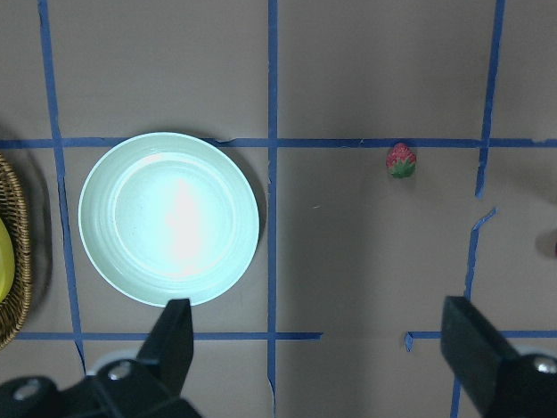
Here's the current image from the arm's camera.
1. How distant is the surface at [542, 43] from the surface at [291, 384]? Round it. Tell me briefly.
Around 19 in.
2. Could you estimate how far the surface at [28, 106] is from the camera? Round it. Tell me briefly.
Around 18 in.
3. In three-dimensional space, how far apart are the surface at [368, 74] and the surface at [267, 309]? Round it. Answer in a sentence.
The distance is about 12 in.
4. So how far is the surface at [28, 106] from the surface at [97, 154]? Round it. Answer in a sentence.
My estimate is 3 in.
5. 36 in — is the surface at [542, 43] closer than that to the camera?
Yes.
6. Checking: how far is the surface at [267, 309] from my camera right now? Round it. Answer in a sentence.
It's 20 in away.
7. Give the depth of the surface at [291, 384] relative to the camera. Round it. Tell me briefly.
21 in.
8. Is the surface at [368, 74] less than 9 in out from the lens?
No.
